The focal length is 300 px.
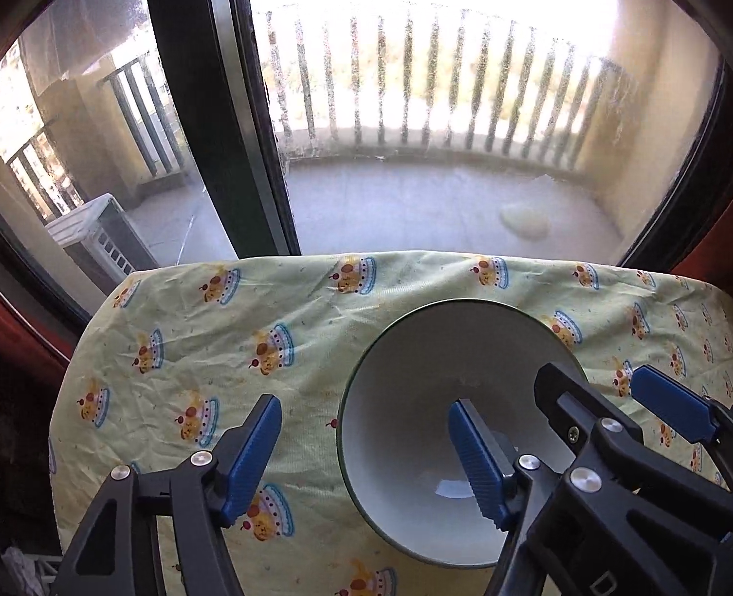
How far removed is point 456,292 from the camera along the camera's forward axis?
226 mm

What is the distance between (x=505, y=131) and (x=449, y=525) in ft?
1.425

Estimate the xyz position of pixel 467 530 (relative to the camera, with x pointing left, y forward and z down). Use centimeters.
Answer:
(-4.6, 9.7, 10.1)

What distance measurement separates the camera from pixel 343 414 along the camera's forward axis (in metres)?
0.114

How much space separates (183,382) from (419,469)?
0.175 m

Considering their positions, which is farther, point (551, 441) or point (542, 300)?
point (542, 300)

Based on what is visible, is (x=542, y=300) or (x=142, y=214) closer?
(x=542, y=300)

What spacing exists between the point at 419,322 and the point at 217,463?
0.106 meters

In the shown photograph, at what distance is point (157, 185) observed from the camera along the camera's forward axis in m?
1.693

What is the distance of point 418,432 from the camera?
0.138m

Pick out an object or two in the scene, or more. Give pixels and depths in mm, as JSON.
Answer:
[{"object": "yellow-green crown-print tablecloth", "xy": [214, 347], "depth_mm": 203}, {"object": "dark frame post", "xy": [224, 128], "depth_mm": 256}, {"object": "white bowl", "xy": [409, 420], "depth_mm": 138}]

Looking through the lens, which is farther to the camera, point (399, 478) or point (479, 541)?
point (399, 478)

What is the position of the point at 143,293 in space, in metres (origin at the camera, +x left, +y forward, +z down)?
(0.212, 0.228, -0.009)

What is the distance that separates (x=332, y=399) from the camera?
183 millimetres

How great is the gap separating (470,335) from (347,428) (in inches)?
3.02

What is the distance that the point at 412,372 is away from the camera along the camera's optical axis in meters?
0.142

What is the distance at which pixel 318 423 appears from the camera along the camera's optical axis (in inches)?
6.86

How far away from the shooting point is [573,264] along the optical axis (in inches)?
9.81
